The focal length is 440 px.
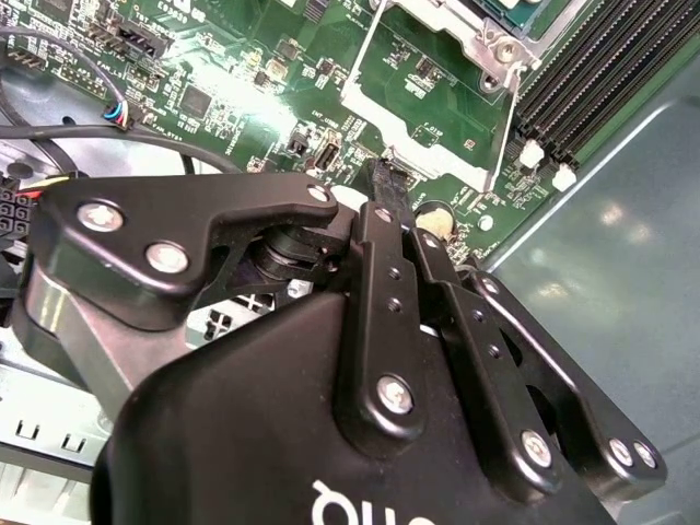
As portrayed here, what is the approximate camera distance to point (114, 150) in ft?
0.698

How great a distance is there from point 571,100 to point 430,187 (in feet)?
0.231

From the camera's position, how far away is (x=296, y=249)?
0.387ft

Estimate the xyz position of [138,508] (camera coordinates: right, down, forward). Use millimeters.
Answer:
(-23, 27, 48)

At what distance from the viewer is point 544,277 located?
20.0 centimetres

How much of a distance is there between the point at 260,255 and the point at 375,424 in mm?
65

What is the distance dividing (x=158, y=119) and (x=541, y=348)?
0.177 meters

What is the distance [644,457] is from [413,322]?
59 mm

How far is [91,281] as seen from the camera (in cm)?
6.9

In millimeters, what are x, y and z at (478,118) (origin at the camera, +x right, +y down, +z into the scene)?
(58, -63, 191)

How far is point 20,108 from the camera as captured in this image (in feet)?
0.651

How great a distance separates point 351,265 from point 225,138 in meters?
0.118

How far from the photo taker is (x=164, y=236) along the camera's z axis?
7.6 cm

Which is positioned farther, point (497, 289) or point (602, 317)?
point (602, 317)

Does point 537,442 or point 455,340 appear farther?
point 455,340

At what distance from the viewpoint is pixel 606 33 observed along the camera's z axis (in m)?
0.169

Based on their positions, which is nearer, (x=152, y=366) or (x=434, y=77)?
(x=152, y=366)

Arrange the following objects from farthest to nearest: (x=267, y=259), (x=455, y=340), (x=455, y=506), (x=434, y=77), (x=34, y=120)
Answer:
(x=34, y=120), (x=434, y=77), (x=267, y=259), (x=455, y=340), (x=455, y=506)

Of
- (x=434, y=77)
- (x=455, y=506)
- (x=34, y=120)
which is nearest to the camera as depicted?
(x=455, y=506)

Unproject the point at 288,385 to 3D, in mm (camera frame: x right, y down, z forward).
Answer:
(-9, 20, 68)

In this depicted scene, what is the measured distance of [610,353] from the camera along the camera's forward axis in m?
0.238

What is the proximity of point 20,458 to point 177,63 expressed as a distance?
0.635ft

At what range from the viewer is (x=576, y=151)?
196 mm
